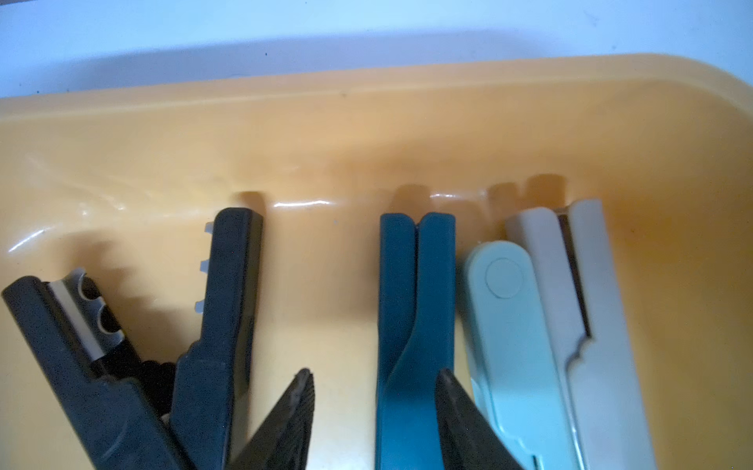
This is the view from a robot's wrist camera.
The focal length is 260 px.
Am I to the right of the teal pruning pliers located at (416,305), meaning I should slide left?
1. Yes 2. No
2. No
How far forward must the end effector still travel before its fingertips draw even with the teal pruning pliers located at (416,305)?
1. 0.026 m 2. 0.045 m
1. 0.026 m
